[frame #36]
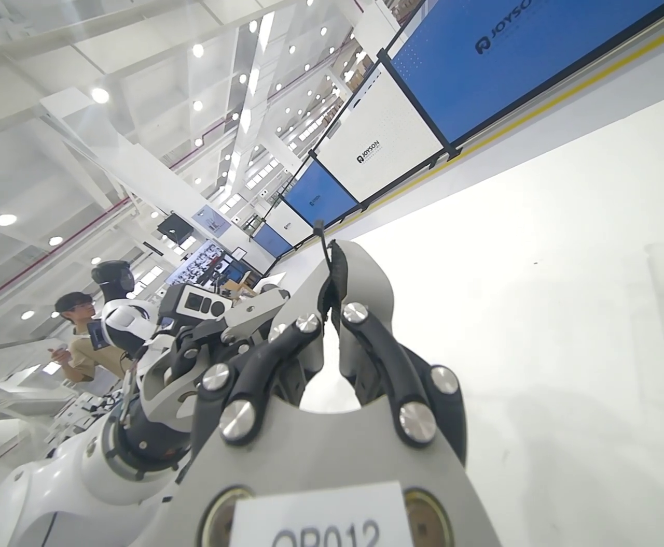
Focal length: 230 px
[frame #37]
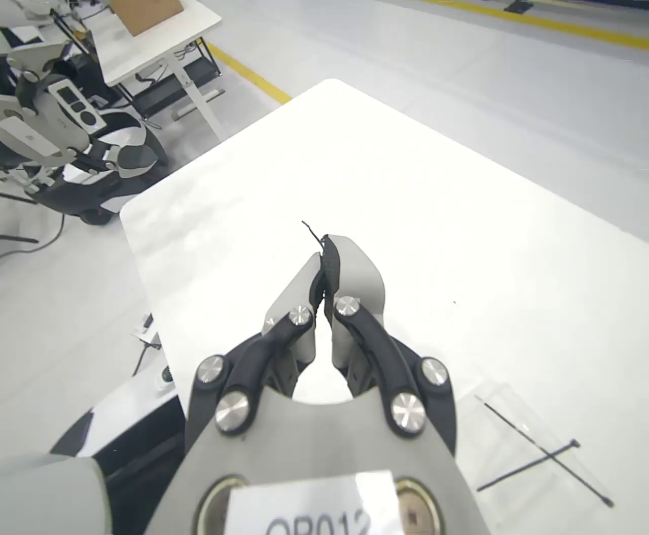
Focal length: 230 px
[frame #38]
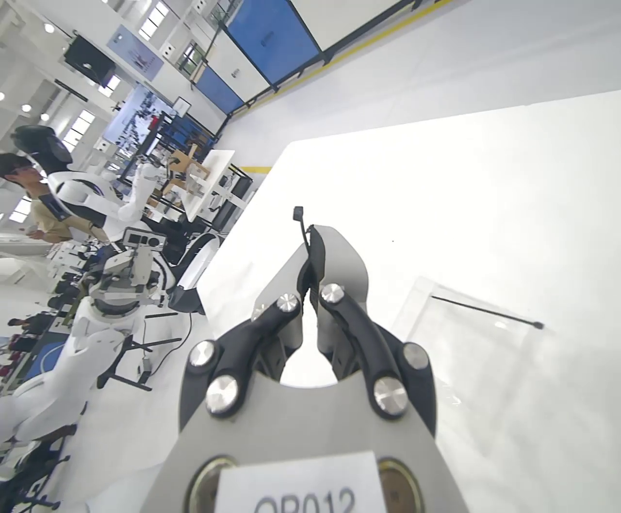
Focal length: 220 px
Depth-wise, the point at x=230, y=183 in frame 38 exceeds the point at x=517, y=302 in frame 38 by 223 cm.
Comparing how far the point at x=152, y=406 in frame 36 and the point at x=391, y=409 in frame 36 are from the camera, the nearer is the point at x=391, y=409 in frame 36.
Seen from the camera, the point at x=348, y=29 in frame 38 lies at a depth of 215 cm.
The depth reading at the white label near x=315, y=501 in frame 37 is 4 cm.
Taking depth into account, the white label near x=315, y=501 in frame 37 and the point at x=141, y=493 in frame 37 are 67 cm apart.
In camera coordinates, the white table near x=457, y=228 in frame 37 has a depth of 33 cm.
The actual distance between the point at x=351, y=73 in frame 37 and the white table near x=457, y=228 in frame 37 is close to 170 cm.
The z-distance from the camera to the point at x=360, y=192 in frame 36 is 296 cm.
